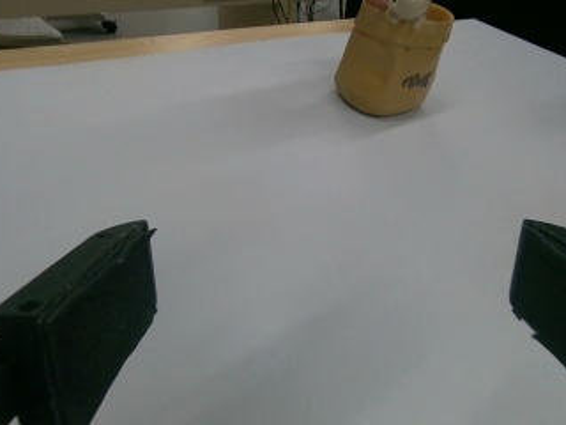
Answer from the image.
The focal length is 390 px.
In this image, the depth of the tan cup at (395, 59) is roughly 11.4 inches.
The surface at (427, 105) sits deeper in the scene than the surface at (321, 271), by 6.3 inches.
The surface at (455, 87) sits 15.5 inches from the camera.
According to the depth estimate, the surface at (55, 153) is 9.4 inches from the camera.
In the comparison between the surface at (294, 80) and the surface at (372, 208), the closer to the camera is the surface at (372, 208).
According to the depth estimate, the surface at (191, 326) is 6.5 inches from the camera.
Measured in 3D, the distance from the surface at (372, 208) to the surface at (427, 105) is 6.8 inches.
